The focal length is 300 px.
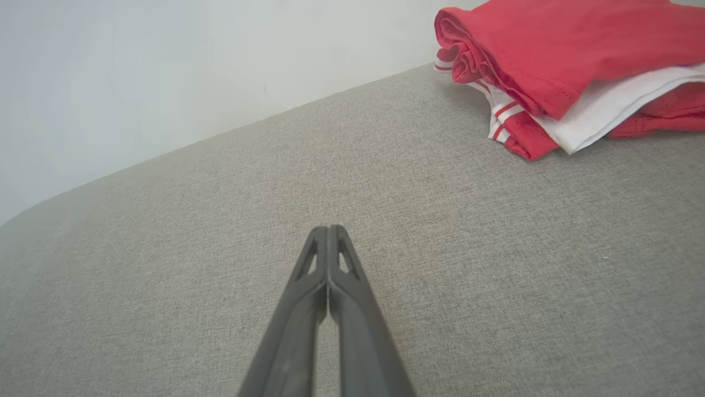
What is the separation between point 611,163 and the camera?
193 millimetres

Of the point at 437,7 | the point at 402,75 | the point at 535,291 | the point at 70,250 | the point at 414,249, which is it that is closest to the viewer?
the point at 535,291

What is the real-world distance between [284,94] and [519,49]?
18.34 inches

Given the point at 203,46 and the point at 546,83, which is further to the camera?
the point at 203,46

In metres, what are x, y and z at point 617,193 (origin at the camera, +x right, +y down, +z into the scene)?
(0.153, -0.003, 0.176)

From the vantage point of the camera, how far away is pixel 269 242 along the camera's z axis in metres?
0.215

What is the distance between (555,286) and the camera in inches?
5.84

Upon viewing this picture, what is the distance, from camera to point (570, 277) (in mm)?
150

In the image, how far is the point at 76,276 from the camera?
25.0 centimetres

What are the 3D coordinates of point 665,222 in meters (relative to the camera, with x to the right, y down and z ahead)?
(0.164, 0.012, 0.157)

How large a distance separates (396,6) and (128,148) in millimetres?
602

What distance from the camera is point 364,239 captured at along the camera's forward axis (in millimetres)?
196

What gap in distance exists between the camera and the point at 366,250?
0.190 meters

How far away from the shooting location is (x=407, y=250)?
183mm

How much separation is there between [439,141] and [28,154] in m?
0.863

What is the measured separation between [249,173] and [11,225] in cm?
47.2

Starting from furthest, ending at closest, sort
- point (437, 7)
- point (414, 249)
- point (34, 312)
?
point (437, 7)
point (34, 312)
point (414, 249)

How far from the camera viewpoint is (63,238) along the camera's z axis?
314mm

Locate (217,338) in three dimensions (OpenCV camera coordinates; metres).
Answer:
(-0.083, 0.085, 0.172)

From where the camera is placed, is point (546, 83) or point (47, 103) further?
point (47, 103)

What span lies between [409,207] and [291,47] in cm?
46.6

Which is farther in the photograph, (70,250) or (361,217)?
(70,250)

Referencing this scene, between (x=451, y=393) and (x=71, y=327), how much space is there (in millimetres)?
276
